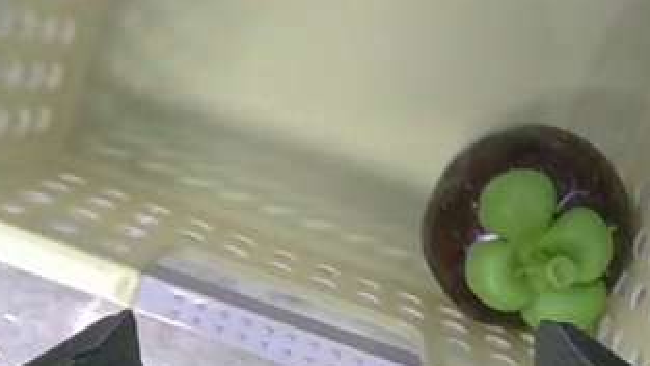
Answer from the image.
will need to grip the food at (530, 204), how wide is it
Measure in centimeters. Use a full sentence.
The estimated width of the food at (530, 204) is 6.2cm.

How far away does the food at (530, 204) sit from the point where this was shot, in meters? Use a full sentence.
In camera coordinates, the food at (530, 204) has a depth of 0.255m.

